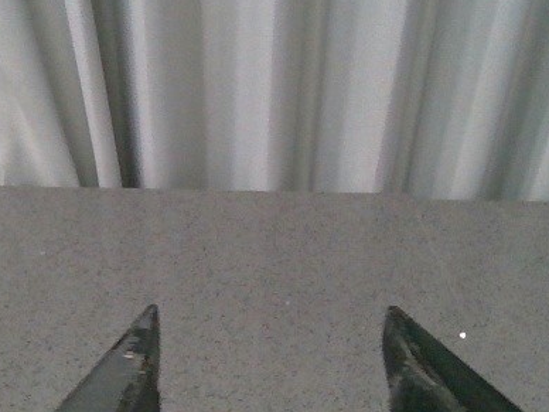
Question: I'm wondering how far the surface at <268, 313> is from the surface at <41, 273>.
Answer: A straight line from the surface at <41, 273> to the surface at <268, 313> would be 22.8 cm long.

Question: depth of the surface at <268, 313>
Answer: The surface at <268, 313> has a depth from the camera of 51.5 cm.

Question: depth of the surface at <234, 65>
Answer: Measured from the camera, the surface at <234, 65> is 65.1 cm away.

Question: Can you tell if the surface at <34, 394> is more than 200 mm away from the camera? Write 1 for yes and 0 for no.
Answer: 1

